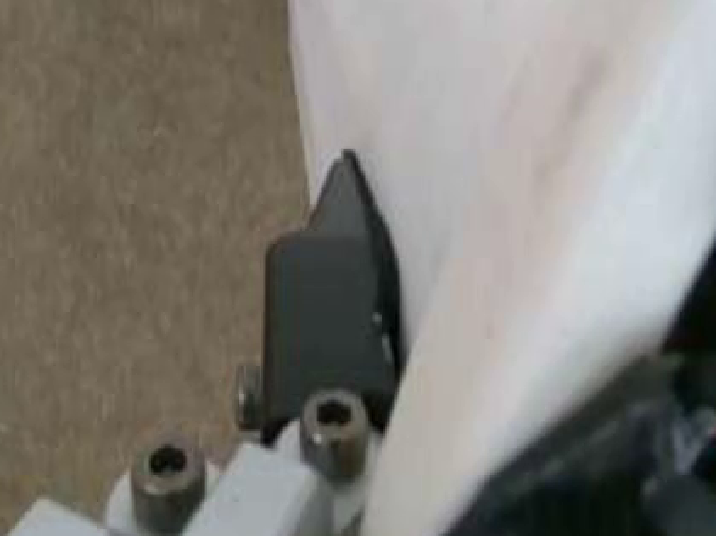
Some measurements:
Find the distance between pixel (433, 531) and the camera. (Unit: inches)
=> Looks like 3.0 inches.
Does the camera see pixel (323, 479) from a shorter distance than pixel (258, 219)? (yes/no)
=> yes
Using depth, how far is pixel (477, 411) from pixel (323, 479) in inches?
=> Straight line: 0.8 inches.
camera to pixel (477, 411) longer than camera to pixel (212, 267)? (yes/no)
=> no
